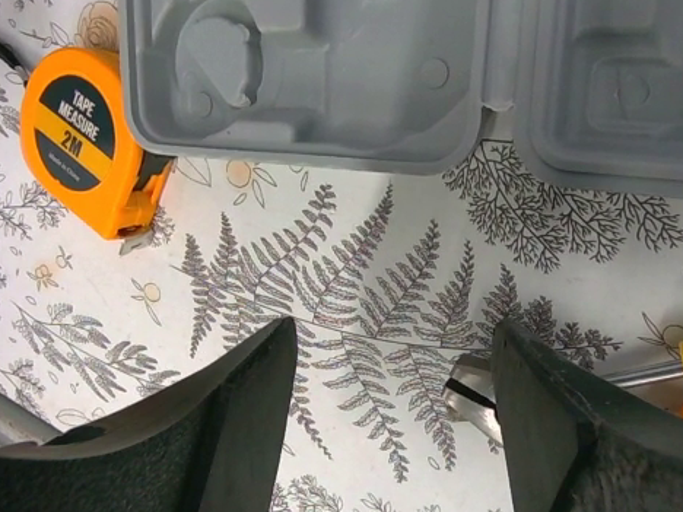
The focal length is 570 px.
### To get the orange tape measure out of the picture by the shortest sideways route, do I slide it left or right?
left

### Which side edge of the image is the orange tape measure not close to, left or right?
right

